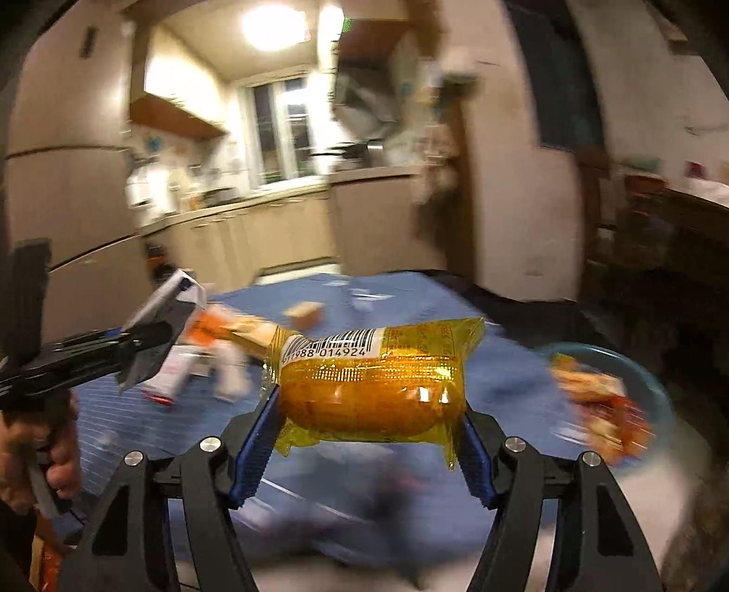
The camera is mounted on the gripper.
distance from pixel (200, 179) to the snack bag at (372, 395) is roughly 330 cm
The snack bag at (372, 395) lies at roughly 10 cm from the camera.
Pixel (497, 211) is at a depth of 106 cm.
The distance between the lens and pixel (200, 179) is 255 cm.
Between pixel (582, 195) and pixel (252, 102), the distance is 334 cm.
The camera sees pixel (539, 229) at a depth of 112 cm.
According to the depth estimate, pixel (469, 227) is 111 cm from the camera.
